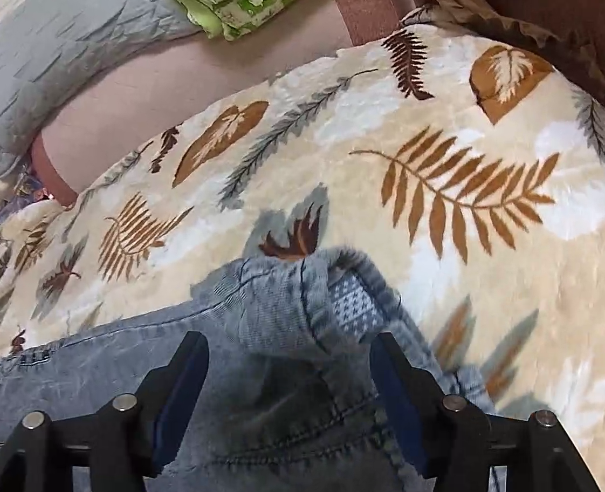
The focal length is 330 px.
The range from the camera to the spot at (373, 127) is 31.8 cm.
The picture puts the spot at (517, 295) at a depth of 18.1 cm.
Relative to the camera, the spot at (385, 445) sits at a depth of 15.2 cm.
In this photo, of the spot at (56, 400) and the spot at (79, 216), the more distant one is the spot at (79, 216).
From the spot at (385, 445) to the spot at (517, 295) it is 12.4 cm.
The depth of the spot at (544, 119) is 24.1 cm.
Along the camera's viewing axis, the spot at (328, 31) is 45.3 cm out.
